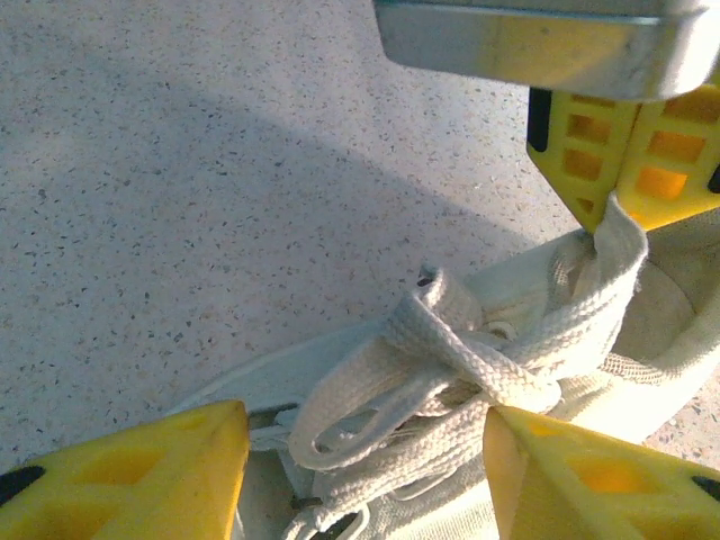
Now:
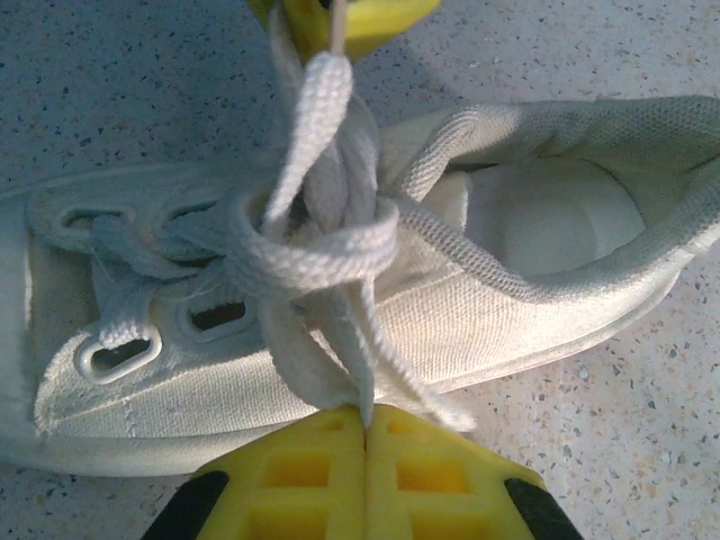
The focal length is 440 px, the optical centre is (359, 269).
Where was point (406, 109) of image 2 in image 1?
[440, 236]
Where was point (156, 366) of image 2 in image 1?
[368, 533]
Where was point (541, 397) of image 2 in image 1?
hidden
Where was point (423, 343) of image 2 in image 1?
hidden
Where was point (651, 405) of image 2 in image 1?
out of view
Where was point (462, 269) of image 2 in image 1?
[623, 379]
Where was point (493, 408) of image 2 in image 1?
hidden
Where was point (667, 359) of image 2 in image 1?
out of view
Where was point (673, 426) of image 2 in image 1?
out of view
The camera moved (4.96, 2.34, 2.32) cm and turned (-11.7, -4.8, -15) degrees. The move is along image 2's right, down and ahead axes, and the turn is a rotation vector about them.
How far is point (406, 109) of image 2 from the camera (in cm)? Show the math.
In image 1: (440, 236)
Lens distortion: small
Corrected for the turn = (440, 236) rotated by (11.7, 4.8, 15) degrees = (500, 171)
Parallax in x = 500 - 406 = 94 px
Pixels from centre = 500 - 359 = 141 px
Depth = (focal length * move right - pixels from centre * move ahead) / parallax = (440 * 4.96 - 141 * 2.32) / 94 = (2182.4 - 327.12) / 94 = 1855.28 / 94 = 19.7 cm
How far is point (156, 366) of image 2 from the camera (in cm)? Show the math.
In image 1: (368, 533)
Lens distortion: small
Corrected for the turn = (368, 533) rotated by (11.7, 4.8, 15) degrees = (351, 422)
Parallax in x = 351 - 156 = 195 px
Pixels from centre = 351 - 359 = -8 px
Depth = (focal length * move right - pixels from centre * move ahead) / parallax = (440 * 4.96 - (-8) * 2.32) / 195 = (2182.4 - (-18.56)) / 195 = 2200.96 / 195 = 11.3 cm
